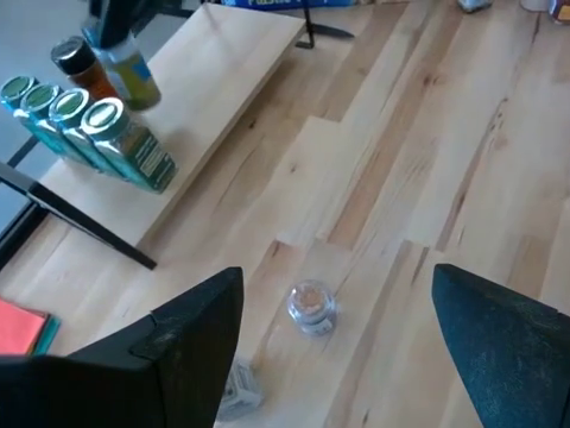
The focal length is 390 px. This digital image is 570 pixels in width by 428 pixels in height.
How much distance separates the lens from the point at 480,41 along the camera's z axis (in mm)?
516

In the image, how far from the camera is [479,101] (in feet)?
1.532

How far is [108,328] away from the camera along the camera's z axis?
1.407 ft

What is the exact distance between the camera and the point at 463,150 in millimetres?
438

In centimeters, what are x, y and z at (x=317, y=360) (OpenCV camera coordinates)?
(3.1, 13.9, 36.2)

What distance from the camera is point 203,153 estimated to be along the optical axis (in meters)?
0.466

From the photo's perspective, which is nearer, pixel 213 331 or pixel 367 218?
pixel 213 331

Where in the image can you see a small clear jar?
(310, 302)

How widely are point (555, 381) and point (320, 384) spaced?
0.320 meters

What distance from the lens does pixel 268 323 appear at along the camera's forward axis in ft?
1.281

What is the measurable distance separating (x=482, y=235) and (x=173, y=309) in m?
0.380

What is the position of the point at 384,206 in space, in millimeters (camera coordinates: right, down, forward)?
(111, -9, 426)

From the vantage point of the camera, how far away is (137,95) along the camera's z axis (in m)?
0.430

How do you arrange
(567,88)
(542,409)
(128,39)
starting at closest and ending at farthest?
(542,409) → (128,39) → (567,88)

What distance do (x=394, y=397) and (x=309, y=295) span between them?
118mm

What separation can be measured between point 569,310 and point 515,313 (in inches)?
13.45

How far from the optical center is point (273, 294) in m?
0.405

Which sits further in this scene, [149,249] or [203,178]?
[203,178]
